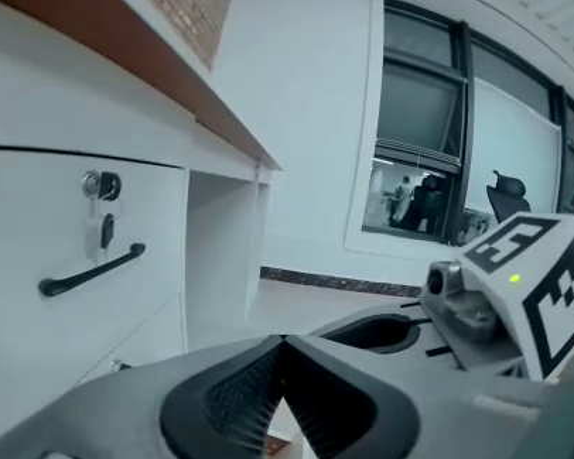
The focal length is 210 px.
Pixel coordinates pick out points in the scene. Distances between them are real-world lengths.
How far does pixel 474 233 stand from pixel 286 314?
1929 mm

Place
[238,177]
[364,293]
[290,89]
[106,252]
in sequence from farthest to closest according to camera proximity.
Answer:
[364,293] > [290,89] > [238,177] > [106,252]

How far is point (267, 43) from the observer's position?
3.925ft

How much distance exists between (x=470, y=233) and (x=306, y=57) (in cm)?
204.9

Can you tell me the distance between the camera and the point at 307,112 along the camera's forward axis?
1.275 m

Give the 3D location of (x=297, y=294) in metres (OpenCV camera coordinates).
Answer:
(0.068, 0.416, 1.326)

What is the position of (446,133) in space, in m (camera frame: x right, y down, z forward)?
(1.411, -0.860, 1.560)

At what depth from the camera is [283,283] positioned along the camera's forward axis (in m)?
1.445

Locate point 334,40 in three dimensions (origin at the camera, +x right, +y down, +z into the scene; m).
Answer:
(0.327, -1.297, 1.168)

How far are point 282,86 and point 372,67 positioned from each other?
631 millimetres

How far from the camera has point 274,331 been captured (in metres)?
0.955

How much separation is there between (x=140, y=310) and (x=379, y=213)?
1.810m

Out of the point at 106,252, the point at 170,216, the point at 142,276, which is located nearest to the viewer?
the point at 106,252

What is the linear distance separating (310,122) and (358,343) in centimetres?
138.2

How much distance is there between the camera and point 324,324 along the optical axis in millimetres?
1056

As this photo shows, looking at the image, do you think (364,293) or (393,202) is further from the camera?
(393,202)

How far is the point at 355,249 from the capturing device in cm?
141.2

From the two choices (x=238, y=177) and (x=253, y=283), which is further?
(x=253, y=283)

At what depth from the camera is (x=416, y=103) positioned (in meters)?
1.529

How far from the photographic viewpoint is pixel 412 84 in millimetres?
1494

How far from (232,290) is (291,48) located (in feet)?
5.061

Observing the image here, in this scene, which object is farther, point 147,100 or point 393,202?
point 393,202

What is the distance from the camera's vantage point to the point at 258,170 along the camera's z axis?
782mm
